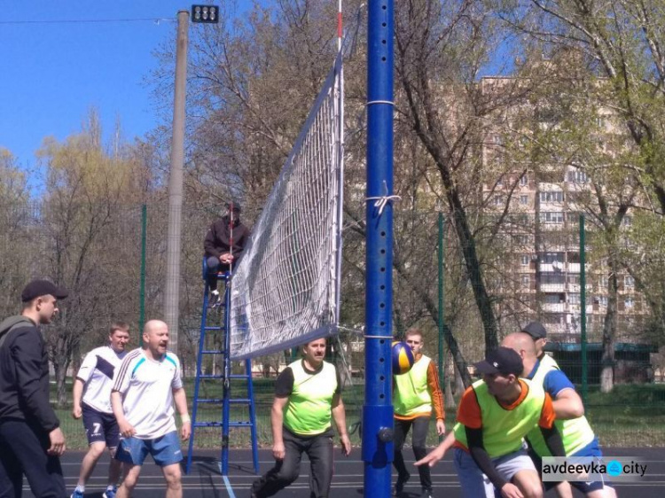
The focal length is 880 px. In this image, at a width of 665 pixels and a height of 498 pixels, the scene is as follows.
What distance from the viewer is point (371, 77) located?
4254 millimetres

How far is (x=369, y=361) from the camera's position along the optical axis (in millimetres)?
4141

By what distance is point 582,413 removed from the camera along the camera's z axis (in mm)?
5992

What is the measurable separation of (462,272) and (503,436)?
1095 cm

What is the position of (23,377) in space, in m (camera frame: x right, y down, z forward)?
(-2.01, 0.83, 5.75)

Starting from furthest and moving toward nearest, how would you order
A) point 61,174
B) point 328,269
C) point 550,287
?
point 61,174 → point 550,287 → point 328,269

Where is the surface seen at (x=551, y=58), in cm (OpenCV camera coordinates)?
(520, -450, 2095)

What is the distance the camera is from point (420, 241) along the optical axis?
55.6 feet

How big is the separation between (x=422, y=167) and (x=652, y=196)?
6203 millimetres

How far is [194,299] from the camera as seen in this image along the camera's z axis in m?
20.9

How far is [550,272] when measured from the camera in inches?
667

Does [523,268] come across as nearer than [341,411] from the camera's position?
No

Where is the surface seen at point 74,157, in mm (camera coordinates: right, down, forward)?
(-11581, -4126, 39781)

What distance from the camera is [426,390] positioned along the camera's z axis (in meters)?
10.1

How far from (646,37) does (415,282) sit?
22.3 ft

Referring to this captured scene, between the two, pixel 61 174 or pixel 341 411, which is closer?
pixel 341 411

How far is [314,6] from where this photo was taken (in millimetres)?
25516

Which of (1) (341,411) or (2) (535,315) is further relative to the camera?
(2) (535,315)

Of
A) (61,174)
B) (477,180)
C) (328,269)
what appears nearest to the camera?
(328,269)

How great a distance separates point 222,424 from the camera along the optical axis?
40.2 feet

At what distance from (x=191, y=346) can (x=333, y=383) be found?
33.4 feet

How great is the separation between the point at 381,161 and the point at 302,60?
19909mm

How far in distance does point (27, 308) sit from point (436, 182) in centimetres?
1765
